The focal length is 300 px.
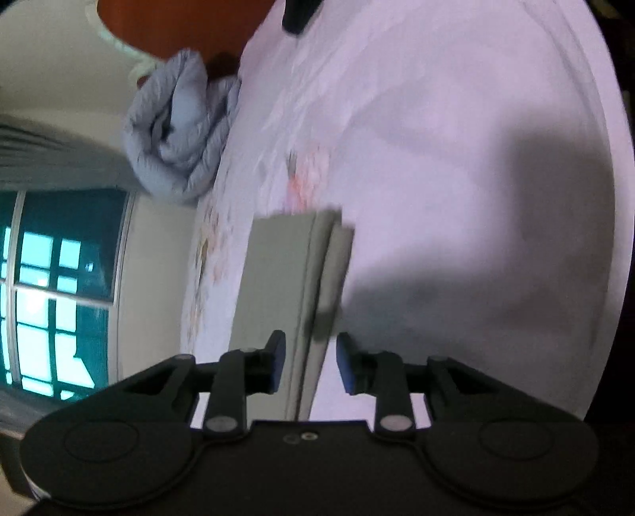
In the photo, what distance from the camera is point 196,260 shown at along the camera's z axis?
987 mm

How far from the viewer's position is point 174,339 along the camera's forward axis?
1779 millimetres

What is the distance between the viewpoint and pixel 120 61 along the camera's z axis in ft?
2.85

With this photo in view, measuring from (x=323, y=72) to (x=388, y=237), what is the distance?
0.720ft

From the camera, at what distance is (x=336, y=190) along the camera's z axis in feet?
0.70

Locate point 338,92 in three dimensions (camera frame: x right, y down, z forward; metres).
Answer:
(0.024, -0.159, 0.228)

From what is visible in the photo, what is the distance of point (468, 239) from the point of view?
115mm

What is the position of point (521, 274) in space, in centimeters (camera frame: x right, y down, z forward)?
(7.9, 0.1, 9.1)

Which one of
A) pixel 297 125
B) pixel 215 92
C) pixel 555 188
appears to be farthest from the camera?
pixel 215 92

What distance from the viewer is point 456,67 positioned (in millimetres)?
120

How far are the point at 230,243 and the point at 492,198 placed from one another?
453 millimetres

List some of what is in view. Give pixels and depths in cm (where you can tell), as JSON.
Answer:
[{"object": "bunched blue-grey quilt", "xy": [179, 131], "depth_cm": 78.4}, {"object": "pants", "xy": [286, 286]}, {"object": "curtained window", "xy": [52, 290]}]

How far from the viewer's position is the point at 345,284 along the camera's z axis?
188 millimetres

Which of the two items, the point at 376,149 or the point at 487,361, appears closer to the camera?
the point at 487,361

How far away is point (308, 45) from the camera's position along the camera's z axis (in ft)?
1.05

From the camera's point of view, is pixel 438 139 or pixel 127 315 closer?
pixel 438 139

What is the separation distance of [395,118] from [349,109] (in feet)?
0.20

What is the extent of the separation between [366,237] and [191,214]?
72.21 inches
